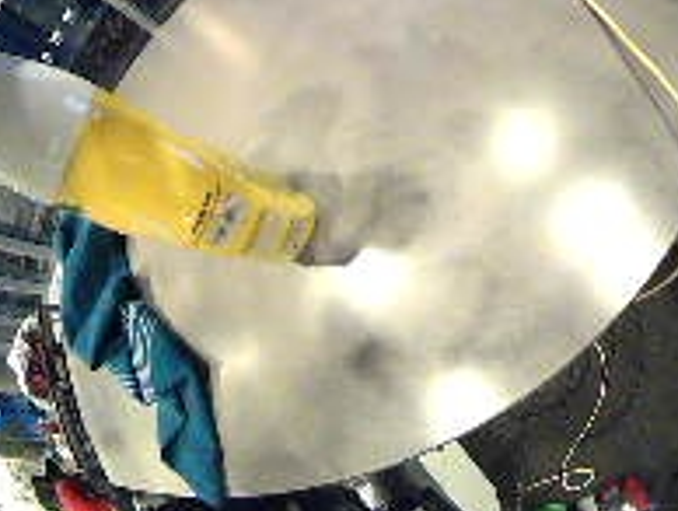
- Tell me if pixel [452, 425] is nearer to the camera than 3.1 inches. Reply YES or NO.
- NO
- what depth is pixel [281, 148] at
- approx. 8.3 inches
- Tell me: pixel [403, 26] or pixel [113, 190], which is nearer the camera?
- pixel [113, 190]
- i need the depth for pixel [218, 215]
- approx. 3.9 inches
